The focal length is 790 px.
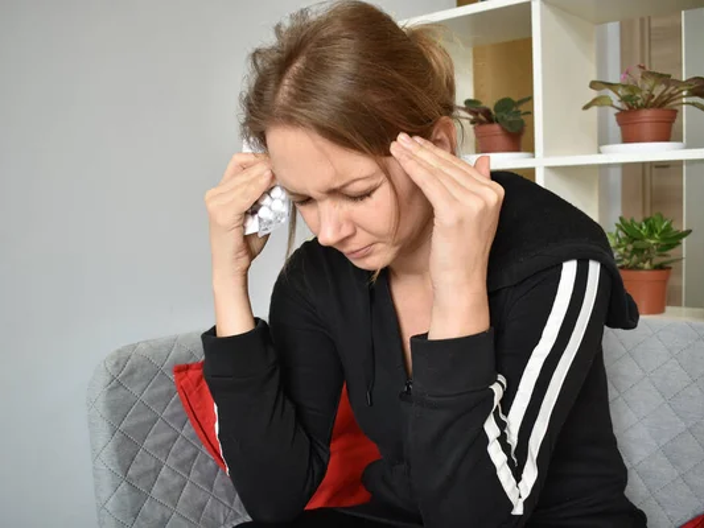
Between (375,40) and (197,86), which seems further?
(197,86)

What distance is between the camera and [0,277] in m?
1.42

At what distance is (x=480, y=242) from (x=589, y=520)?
0.42 meters

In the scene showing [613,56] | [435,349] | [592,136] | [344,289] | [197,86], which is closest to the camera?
[435,349]

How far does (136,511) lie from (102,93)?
0.80 meters

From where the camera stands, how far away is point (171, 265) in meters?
1.73

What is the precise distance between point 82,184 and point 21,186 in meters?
0.13

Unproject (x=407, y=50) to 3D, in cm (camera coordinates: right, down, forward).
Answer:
(7, -28, 102)

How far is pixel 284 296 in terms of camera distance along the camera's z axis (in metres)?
1.28

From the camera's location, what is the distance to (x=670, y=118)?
1.84m

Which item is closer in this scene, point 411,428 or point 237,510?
point 411,428

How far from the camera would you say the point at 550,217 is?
1044 mm

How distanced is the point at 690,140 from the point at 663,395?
82.1 inches

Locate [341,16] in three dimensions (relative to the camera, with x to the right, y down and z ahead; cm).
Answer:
(-1, -32, 101)

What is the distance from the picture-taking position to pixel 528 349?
38.9 inches

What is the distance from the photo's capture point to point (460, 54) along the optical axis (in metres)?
2.39

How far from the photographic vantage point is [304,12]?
1.09 m

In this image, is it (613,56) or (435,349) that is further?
(613,56)

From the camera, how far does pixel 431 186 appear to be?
37.3 inches

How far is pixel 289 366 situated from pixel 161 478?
1.20ft

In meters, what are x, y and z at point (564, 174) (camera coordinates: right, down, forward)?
(0.54, -0.23, 2.02)

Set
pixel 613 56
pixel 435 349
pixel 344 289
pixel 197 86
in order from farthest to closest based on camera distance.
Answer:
pixel 613 56
pixel 197 86
pixel 344 289
pixel 435 349

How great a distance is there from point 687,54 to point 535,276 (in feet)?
8.31
